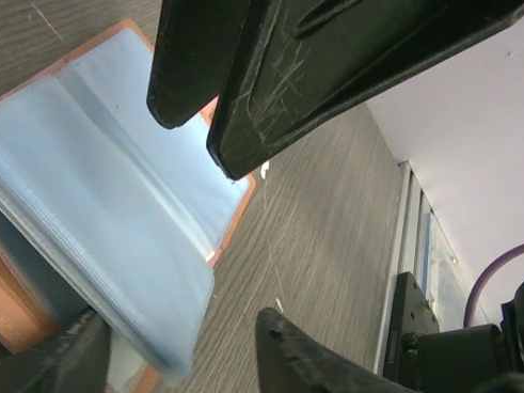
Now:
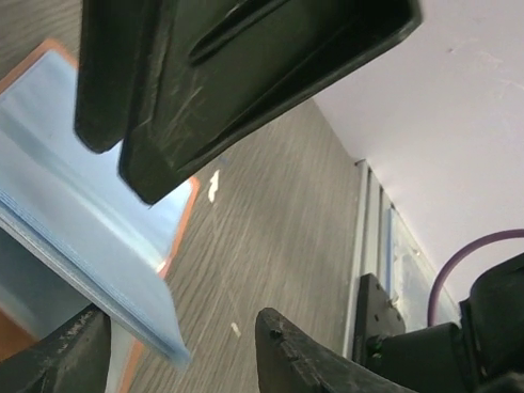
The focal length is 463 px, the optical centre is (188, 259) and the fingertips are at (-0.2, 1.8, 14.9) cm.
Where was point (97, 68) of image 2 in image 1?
[180, 37]
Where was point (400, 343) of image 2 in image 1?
[436, 341]
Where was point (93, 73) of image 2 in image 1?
[175, 42]
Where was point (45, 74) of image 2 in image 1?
[119, 49]
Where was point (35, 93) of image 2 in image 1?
[108, 64]
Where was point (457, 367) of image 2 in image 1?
[497, 368]
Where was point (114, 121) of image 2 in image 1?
[191, 96]
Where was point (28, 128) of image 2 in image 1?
[97, 95]
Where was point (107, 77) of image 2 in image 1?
[189, 49]
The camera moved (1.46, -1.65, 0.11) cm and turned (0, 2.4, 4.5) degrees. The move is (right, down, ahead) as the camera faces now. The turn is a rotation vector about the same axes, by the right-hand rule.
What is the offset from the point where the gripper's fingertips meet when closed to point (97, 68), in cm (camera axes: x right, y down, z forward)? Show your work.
Same point in image 1: (180, 37)
Lens distortion: small
Corrected for the turn = (180, 37) rotated by (0, -2.4, -4.5) degrees = (143, 39)
Parallax in x = 143 - 97 = 46 px
Pixels from centre = 143 - 188 = -45 px
Depth = (focal length · move right - pixels from centre · move ahead) / parallax = (463 · 1.46 - (-45) · 0.11) / 46 = (675.98 - (-4.95)) / 46 = 680.93 / 46 = 14.8 cm
Right of the camera = (x - centre x) · depth / focal length = (97 - 188) · 14.8 / 463 = -2.9 cm
Down from the camera = (y - centre y) · depth / focal length = (68 - 259) · 14.8 / 463 = -6.1 cm
Offset = (right, down, depth) - fingertips = (-2.9, -6.1, 14.8) - (-0.2, 1.8, 14.9) = (-2.7, -7.9, -0.1) cm
Between the fingers? no
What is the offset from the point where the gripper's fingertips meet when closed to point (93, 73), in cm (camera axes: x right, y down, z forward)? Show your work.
Same point in image 1: (175, 42)
Lens distortion: small
Corrected for the turn = (175, 42) rotated by (0, -2.4, -4.5) degrees = (139, 44)
Parallax in x = 139 - 93 = 46 px
Pixels from centre = 139 - 188 = -49 px
Depth = (focal length · move right - pixels from centre · move ahead) / parallax = (463 · 1.46 - (-49) · 0.11) / 46 = (675.98 - (-5.39)) / 46 = 681.37 / 46 = 14.8 cm
Right of the camera = (x - centre x) · depth / focal length = (93 - 188) · 14.8 / 463 = -3.0 cm
Down from the camera = (y - centre y) · depth / focal length = (73 - 259) · 14.8 / 463 = -5.9 cm
Offset = (right, down, depth) - fingertips = (-3.0, -5.9, 14.8) - (-0.2, 1.8, 14.9) = (-2.8, -7.7, -0.1) cm
Between the fingers? no
